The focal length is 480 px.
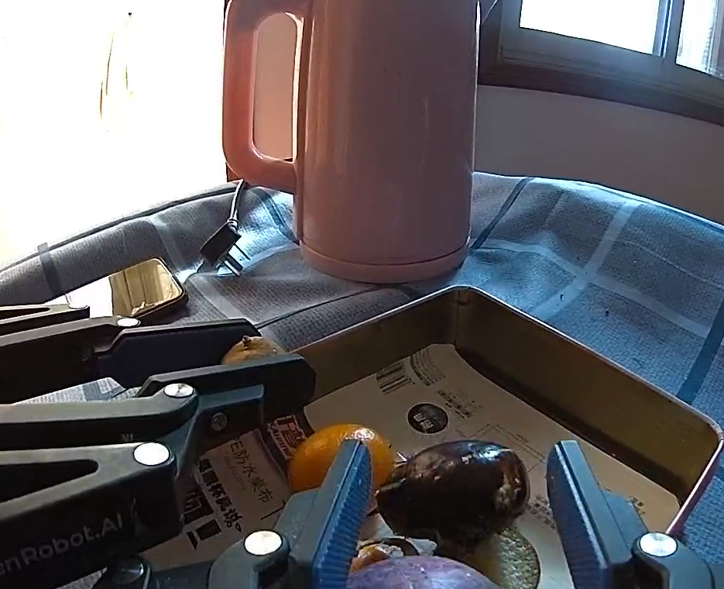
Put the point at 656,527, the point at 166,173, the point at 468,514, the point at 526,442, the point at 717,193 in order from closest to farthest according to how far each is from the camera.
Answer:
the point at 468,514
the point at 656,527
the point at 526,442
the point at 166,173
the point at 717,193

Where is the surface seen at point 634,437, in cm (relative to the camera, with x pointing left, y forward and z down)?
(-11.3, 16.9, 6.0)

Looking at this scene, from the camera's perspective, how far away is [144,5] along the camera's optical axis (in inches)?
34.79

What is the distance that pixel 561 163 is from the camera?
1.106 m

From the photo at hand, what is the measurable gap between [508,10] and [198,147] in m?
0.769

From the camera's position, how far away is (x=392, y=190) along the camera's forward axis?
316 mm

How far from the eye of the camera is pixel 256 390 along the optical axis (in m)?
0.124

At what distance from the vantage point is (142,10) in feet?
2.920

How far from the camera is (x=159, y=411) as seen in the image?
0.317 feet

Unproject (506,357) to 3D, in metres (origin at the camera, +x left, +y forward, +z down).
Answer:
(-0.070, 0.224, 0.031)

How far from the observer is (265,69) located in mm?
908

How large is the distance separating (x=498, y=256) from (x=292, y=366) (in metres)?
0.257

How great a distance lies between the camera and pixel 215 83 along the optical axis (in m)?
0.938

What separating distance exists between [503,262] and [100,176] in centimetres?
103.0

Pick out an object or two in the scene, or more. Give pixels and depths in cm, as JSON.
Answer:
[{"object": "dark purple fruit", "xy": [458, 485], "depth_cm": 11.1}, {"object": "tray", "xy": [606, 384], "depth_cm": 17.7}]

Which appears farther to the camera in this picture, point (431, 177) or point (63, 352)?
point (431, 177)

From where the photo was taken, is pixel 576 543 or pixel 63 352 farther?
pixel 63 352

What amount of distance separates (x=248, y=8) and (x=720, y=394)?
388mm
